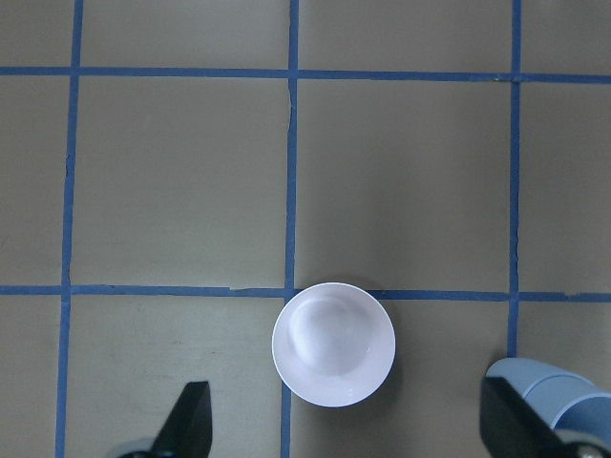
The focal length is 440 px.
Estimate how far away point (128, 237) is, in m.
0.478
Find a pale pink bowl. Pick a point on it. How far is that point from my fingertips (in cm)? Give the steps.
Where the fingertips would meet: pixel (342, 389), depth ≈ 16.0 cm
Pale pink bowl: pixel (333, 343), depth ≈ 47.1 cm
Ahead = object depth - fingertip depth = 47.1 - 16.0 = 31.1 cm
Right of the fingertips ≈ 1.5 cm
Down from the fingertips ≈ 6.3 cm
Straight-line distance = √(ahead² + right² + down²) = √(31.1² + 1.5² + 6.3²) = 31.8 cm
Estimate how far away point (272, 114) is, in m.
0.482
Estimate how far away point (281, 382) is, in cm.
47.1
